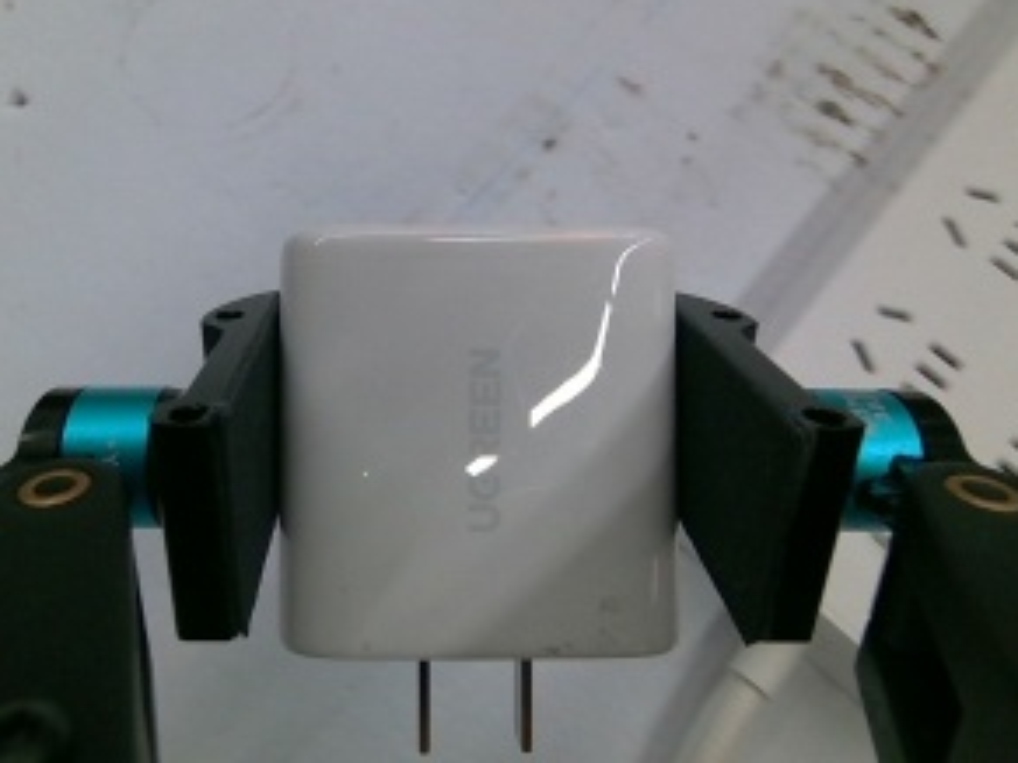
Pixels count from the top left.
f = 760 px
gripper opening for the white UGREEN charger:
48 mm
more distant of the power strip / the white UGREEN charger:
the power strip
